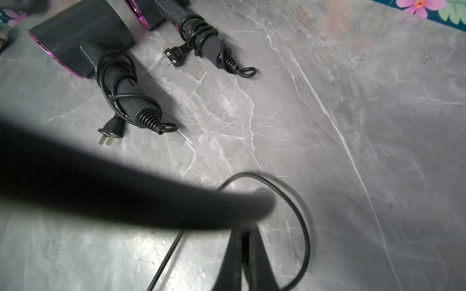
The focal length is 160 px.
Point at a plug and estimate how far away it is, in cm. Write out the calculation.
Pixel: (112, 130)
Endpoints: (105, 125), (116, 138)
Size in the image = sqrt((116 - 105)**2 + (138 - 125)**2) = 17 px
Physical size ~ 2.5 cm
Distance = focal length * physical size / size in the image = 160 * 2.5 / 17 = 23.5 cm
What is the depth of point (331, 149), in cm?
20.8
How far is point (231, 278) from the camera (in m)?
0.060
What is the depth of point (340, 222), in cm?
17.8
